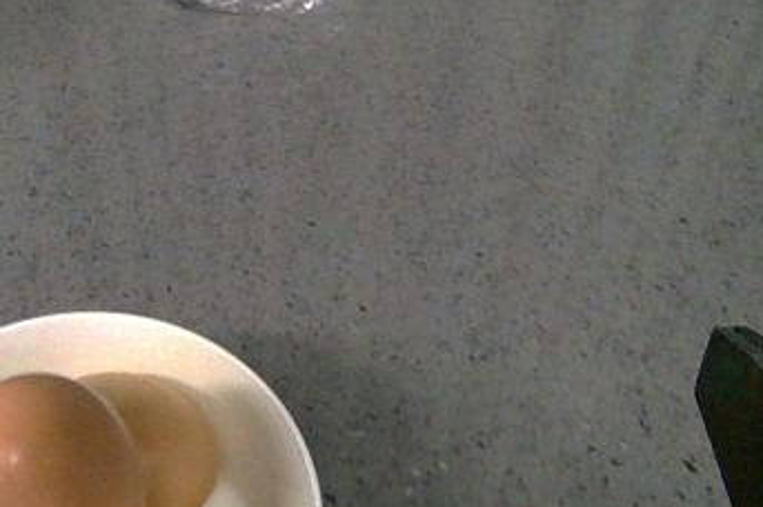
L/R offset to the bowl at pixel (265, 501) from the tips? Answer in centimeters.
Left 0.5 centimetres.
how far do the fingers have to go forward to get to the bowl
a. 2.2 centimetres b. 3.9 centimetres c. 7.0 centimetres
c
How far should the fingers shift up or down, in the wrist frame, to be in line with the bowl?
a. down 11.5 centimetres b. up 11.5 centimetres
a
